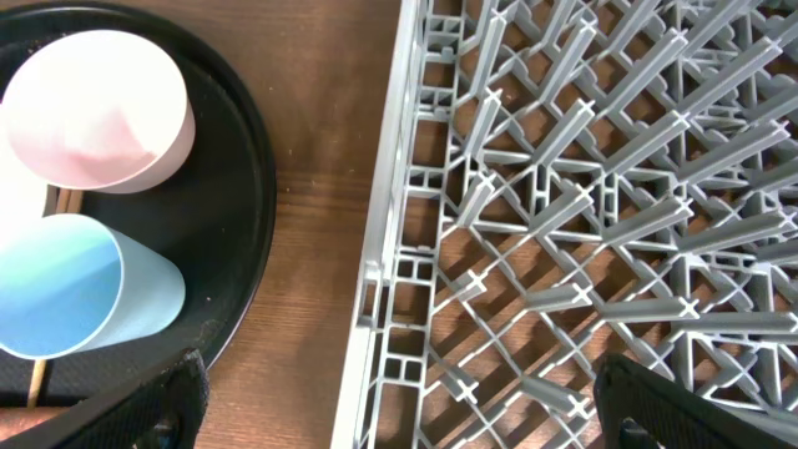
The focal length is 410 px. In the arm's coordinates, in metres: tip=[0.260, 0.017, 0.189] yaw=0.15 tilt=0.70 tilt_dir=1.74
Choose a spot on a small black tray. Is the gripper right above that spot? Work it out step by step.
Small black tray: pixel (201, 218)
Going straight down, the gripper lands at: (399, 347)
Offset right in the image ≈ -0.154 m
Offset up in the image ≈ 0.093 m
Image right, in the arm's axes = (cos(yaw), sin(yaw)) = (cos(0.15), sin(0.15)) = (0.989, 0.149)
Image up, in the arm's axes = (-sin(yaw), cos(yaw)) = (-0.149, 0.989)
Move = offset right * image right + offset up * image up = -0.154 * (0.989, 0.149) + 0.093 * (-0.149, 0.989) = (-0.166, 0.069) m
Goal = tip + move = (0.260, 0.017) + (-0.166, 0.069) = (0.094, 0.086) m
Distance to move = sqrt((-0.166)^2 + 0.069^2) = 0.180 m
Lined up (within 0.02 m)? 0.180 >= 0.02, so no
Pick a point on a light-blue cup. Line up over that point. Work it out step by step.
Light-blue cup: pixel (92, 291)
Going straight down, the gripper lands at: (399, 347)
Offset right in the image ≈ -0.206 m
Offset up in the image ≈ 0.034 m
Image right, in the arm's axes = (cos(yaw), sin(yaw)) = (cos(0.15), sin(0.15)) = (0.989, 0.149)
Image up, in the arm's axes = (-sin(yaw), cos(yaw)) = (-0.149, 0.989)
Move = offset right * image right + offset up * image up = -0.206 * (0.989, 0.149) + 0.034 * (-0.149, 0.989) = (-0.209, 0.003) m
Goal = tip + move = (0.260, 0.017) + (-0.209, 0.003) = (0.051, 0.020) m
Distance to move = sqrt((-0.209)^2 + 0.003^2) = 0.209 m
Lined up before the move (within 0.02 m)? 0.209 >= 0.02, so no
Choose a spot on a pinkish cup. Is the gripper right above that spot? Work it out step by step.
Pinkish cup: pixel (97, 124)
Going straight down, the gripper lands at: (399, 347)
Offset right in the image ≈ -0.245 m
Offset up in the image ≈ 0.168 m
Image right, in the arm's axes = (cos(yaw), sin(yaw)) = (cos(0.15), sin(0.15)) = (0.989, 0.149)
Image up, in the arm's axes = (-sin(yaw), cos(yaw)) = (-0.149, 0.989)
Move = offset right * image right + offset up * image up = -0.245 * (0.989, 0.149) + 0.168 * (-0.149, 0.989) = (-0.267, 0.130) m
Goal = tip + move = (0.260, 0.017) + (-0.267, 0.130) = (-0.007, 0.147) m
Distance to move = sqrt((-0.267)^2 + 0.130^2) = 0.297 m
Lined up (within 0.02 m)? 0.297 >= 0.02, so no
